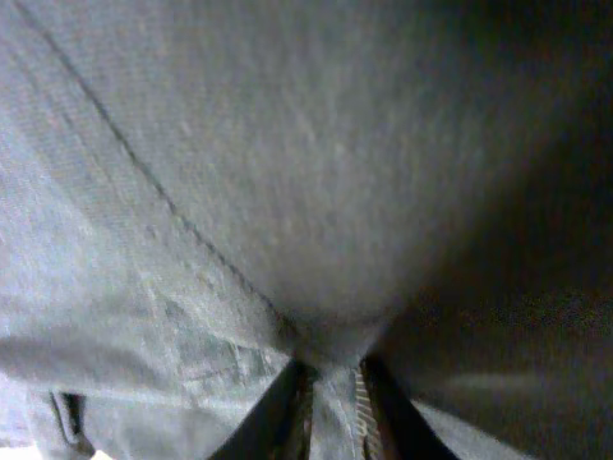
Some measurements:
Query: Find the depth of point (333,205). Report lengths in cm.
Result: 8.5
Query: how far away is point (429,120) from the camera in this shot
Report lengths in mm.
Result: 68
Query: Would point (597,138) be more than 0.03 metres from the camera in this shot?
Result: Yep
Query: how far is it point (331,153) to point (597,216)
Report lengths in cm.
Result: 4.7
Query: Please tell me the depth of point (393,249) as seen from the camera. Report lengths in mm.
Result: 85
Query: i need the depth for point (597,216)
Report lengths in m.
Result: 0.065
